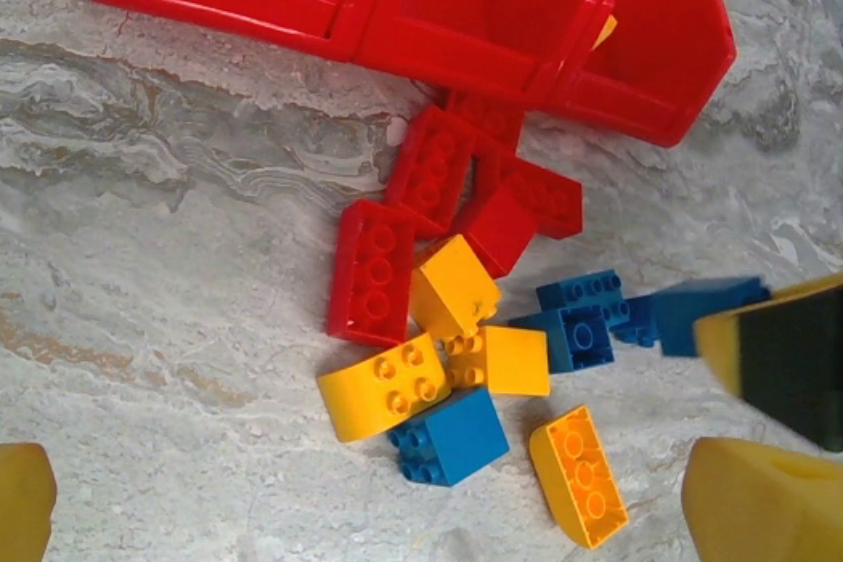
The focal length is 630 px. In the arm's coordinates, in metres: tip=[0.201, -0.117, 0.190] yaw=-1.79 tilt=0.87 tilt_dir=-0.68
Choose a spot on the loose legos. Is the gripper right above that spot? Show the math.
Loose legos: pixel (453, 320)
Where the gripper would land: (149, 455)
Error right in the picture ≈ 0.128 m
Error up in the picture ≈ 0.060 m
Picture right, in the arm's axes = (cos(yaw), sin(yaw)) = (cos(-1.79), sin(-1.79)) = (-0.217, -0.976)
Picture up, in the arm's axes = (-sin(yaw), cos(yaw)) = (0.976, -0.217)
Move = error right × picture right + error up × picture up = 0.128 × (-0.217, -0.976) + 0.060 × (0.976, -0.217) = (0.031, -0.138) m
Goal = tip + move = (0.201, -0.117) + (0.031, -0.138) = (0.232, -0.255) m
Length of the move = √(0.031² + (-0.138)²) = 0.141 m
Lined up (within 0.02 m)? 0.141 ≥ 0.02, so no
